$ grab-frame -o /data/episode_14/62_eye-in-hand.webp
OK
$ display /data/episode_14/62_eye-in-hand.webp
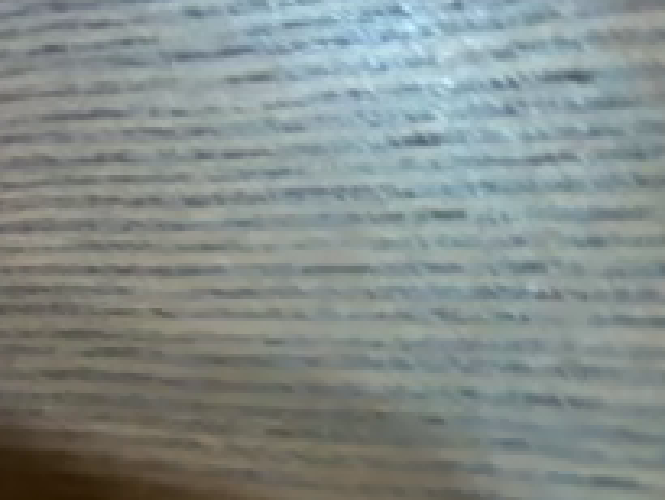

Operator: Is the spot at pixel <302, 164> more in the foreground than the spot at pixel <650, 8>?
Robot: no
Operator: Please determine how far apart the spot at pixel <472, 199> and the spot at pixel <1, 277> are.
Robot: roughly 6.2 centimeters
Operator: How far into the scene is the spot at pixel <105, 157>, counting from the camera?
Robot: roughly 11.2 centimeters
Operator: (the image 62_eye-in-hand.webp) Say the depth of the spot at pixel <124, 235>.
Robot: roughly 11.2 centimeters
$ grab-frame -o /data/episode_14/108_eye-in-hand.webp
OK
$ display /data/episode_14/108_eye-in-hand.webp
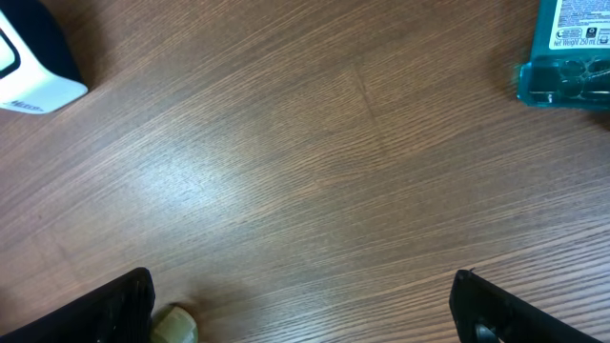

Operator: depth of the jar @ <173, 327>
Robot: roughly 34.5 centimeters
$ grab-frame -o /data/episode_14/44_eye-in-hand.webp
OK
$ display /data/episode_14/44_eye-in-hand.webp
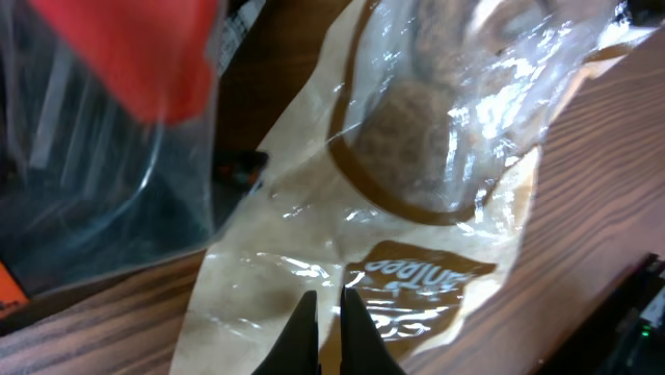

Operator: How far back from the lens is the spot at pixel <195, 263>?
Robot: roughly 9.9 centimeters
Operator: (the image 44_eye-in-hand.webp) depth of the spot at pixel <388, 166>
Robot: roughly 13.1 centimeters
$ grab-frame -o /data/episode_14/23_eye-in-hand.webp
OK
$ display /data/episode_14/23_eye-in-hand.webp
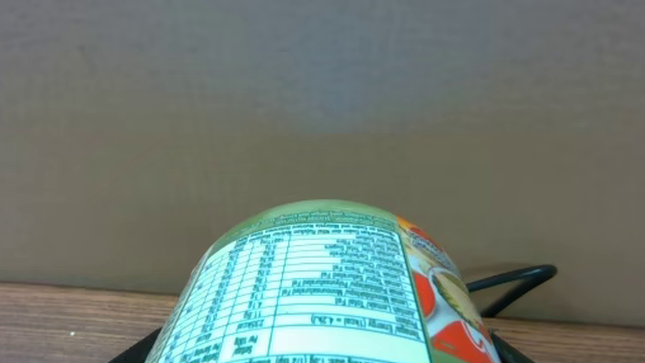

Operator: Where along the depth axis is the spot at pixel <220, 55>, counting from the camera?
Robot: roughly 18.9 centimeters
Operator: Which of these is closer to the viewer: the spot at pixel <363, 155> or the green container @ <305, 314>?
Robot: the green container @ <305, 314>
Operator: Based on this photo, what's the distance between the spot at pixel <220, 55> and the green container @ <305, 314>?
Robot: roughly 15.6 centimeters
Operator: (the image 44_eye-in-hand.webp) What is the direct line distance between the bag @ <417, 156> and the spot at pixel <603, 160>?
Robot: roughly 20.2 centimeters
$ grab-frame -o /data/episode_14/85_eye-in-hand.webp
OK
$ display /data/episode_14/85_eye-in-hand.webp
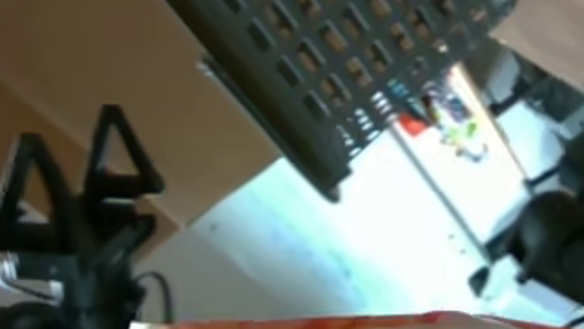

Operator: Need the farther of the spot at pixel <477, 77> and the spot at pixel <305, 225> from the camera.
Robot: the spot at pixel <305, 225>
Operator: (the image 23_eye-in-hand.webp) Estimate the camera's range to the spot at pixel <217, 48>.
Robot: roughly 18.8 centimeters
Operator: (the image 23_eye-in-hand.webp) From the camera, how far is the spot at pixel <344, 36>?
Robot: roughly 17.8 centimeters
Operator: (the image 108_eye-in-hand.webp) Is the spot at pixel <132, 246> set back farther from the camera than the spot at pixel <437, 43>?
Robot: yes
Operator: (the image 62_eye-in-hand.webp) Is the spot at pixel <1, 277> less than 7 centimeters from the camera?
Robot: no
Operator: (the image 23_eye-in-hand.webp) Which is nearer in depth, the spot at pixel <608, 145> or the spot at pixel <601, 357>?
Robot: the spot at pixel <608, 145>
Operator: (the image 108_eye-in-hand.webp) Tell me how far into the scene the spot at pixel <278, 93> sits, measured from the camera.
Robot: roughly 31.5 centimeters
